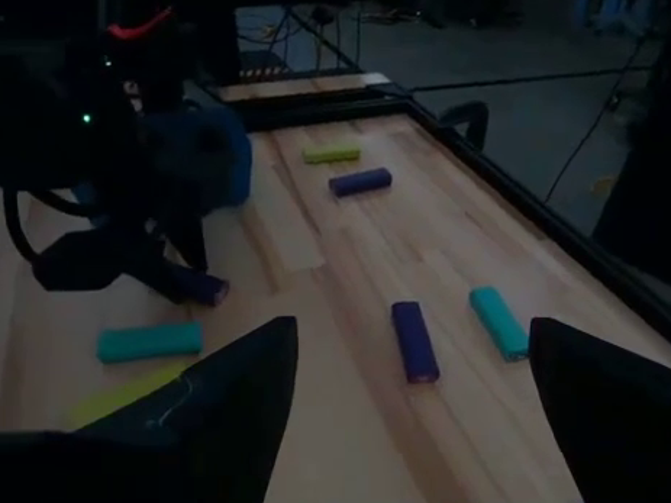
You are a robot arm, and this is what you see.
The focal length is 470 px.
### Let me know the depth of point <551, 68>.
3.472 metres

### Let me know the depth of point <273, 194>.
0.567 metres

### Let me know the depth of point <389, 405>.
0.353 metres

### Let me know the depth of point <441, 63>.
3.441 metres

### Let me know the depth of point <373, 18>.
4.302 metres

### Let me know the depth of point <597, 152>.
2.447 metres

